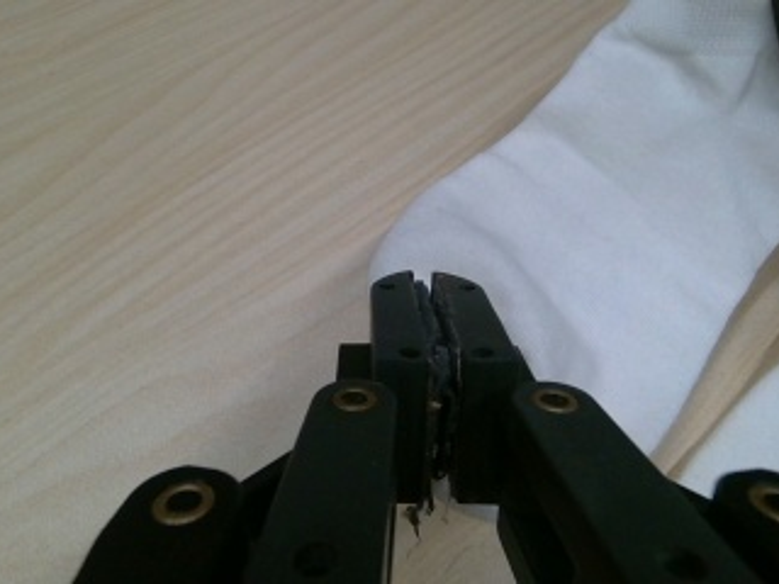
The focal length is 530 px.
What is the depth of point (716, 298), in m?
0.153
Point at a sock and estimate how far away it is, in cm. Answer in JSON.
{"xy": [690, 147], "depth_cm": 17.2}
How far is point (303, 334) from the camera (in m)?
0.156
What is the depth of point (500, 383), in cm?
7.9
